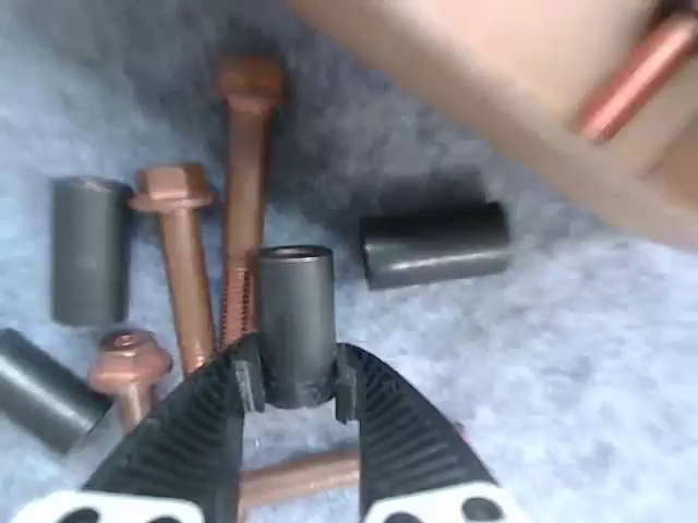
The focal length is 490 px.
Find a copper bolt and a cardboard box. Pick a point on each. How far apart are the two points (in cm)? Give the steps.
Copper bolt: pixel (172, 190), depth ≈ 11.4 cm
Cardboard box: pixel (509, 65), depth ≈ 12.3 cm
Difference in the image plane ≈ 8.6 cm
Depth difference = 12.3 - 11.4 = 0.9 cm
Distance = sqrt(difference in the image plane^2 + depth difference^2) = sqrt(8.6^2 + 0.9^2) = 8.6 cm
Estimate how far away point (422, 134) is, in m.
0.12
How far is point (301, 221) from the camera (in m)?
0.13
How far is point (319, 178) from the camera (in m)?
0.13
